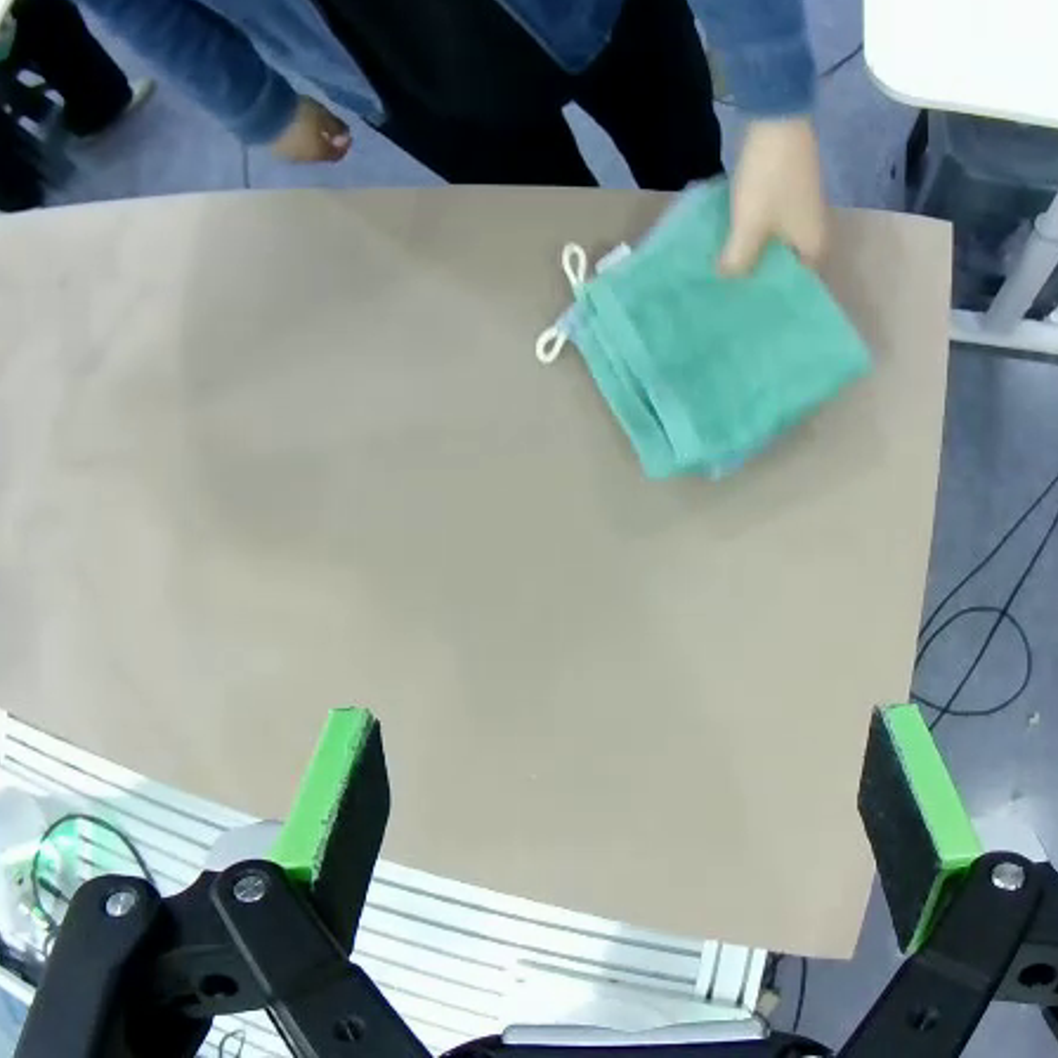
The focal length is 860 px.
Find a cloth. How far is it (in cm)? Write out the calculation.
Location: (704, 362)
Edges: (610, 405), (800, 265)
Size in the image = sqrt((800 - 610)^2 + (405 - 265)^2) = 236 px
Physical size: about 18.0 cm
Distance from the camera = focal length * physical size / size in the image = 860 * 18.0 / 236 = 65.6 cm
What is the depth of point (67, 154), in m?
2.075
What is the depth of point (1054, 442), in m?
1.446
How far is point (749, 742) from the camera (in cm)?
62.5
